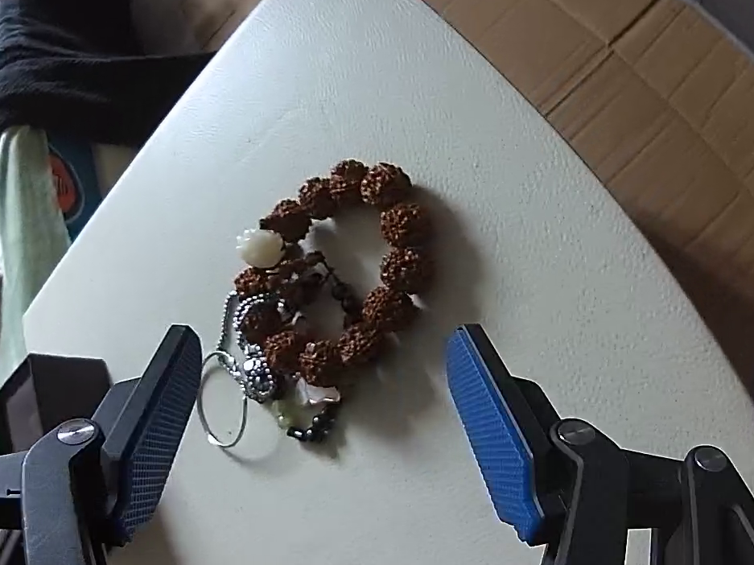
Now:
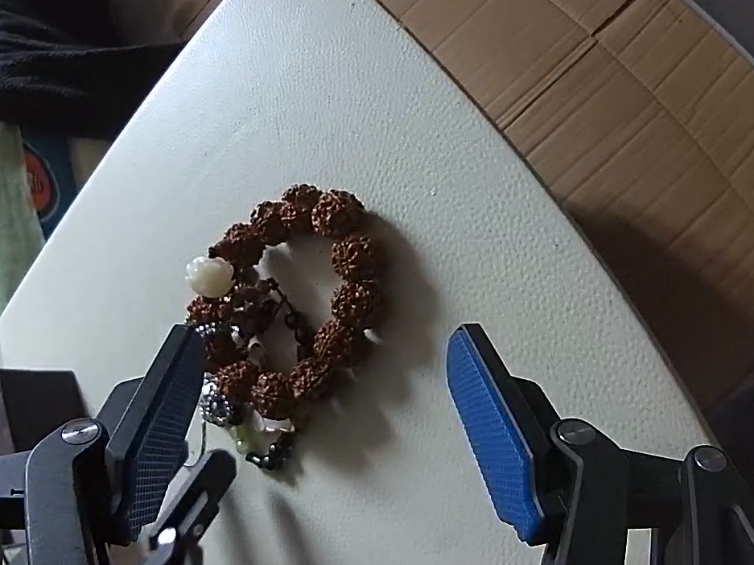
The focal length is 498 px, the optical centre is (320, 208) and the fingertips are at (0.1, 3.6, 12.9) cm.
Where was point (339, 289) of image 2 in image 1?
[388, 254]
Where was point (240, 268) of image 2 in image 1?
[287, 241]
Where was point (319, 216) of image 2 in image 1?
[369, 186]
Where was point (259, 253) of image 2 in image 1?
[305, 228]
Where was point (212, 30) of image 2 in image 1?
[253, 26]
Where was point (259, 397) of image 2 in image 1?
[307, 363]
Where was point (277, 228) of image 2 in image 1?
[325, 202]
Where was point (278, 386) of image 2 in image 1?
[327, 352]
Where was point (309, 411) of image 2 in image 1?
[353, 380]
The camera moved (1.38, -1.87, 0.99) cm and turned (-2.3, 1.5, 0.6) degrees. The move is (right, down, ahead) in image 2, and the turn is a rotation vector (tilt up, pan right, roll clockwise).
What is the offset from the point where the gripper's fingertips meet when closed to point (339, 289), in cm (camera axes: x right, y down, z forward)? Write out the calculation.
Same point in image 1: (388, 254)
Lens distortion: small
With the camera's turn undone = (388, 254) rotated by (2.3, -1.5, -0.6) degrees = (375, 233)
Parallax in y = 233 - 289 = -56 px
Pixels from centre = 233 - 208 = 25 px
Depth = (focal length · move down - pixels from centre · move ahead) / parallax = (498 · (-1.87) - 25 · 0.99) / (-56) = (-931.26 - 24.75) / (-56) = -956.01 / (-56) = 17.1 cm
Right of the camera = (x - centre x) · depth / focal length = (339 - 320) · 17.1 / 498 = 0.7 cm
Down from the camera = (y - centre y) · depth / focal length = (289 - 208) · 17.1 / 498 = 2.8 cm
Offset = (right, down, depth) - fingertips = (0.7, 2.8, 17.1) - (0.1, 3.6, 12.9) = (0.6, -0.8, 4.2) cm
Would the fingertips close on that exact spot? no
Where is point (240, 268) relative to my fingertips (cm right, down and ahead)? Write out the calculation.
Same point in image 1: (287, 241)
Lens distortion: small
With the camera's turn undone = (287, 241) rotated by (2.3, -1.5, -0.6) degrees = (274, 221)
Parallax in y = 221 - 268 = -47 px
Pixels from centre = 221 - 208 = 13 px
Depth = (focal length · move down - pixels from centre · move ahead) / parallax = (498 · (-1.87) - 13 · 0.99) / (-47) = (-931.26 - 12.87) / (-47) = -944.13 / (-47) = 20.1 cm
Right of the camera = (x - centre x) · depth / focal length = (240 - 320) · 20.1 / 498 = -3.2 cm
Down from the camera = (y - centre y) · depth / focal length = (268 - 208) · 20.1 / 498 = 2.4 cm
Offset = (right, down, depth) - fingertips = (-3.2, 2.4, 20.1) - (0.1, 3.6, 12.9) = (-3.3, -1.2, 7.2) cm
Would the fingertips close on that exact spot? no
